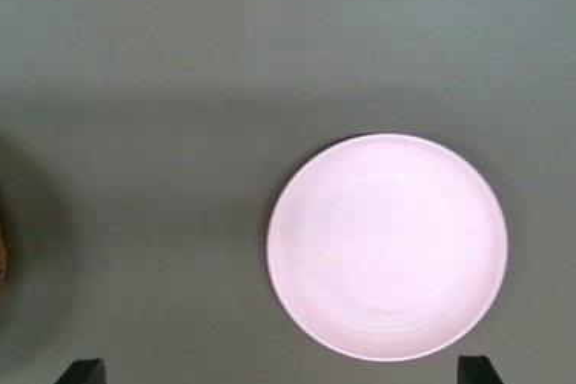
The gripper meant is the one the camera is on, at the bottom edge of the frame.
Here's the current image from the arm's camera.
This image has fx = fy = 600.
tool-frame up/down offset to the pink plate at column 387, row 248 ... 6.4 cm down
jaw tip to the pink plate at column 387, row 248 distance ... 35.9 cm
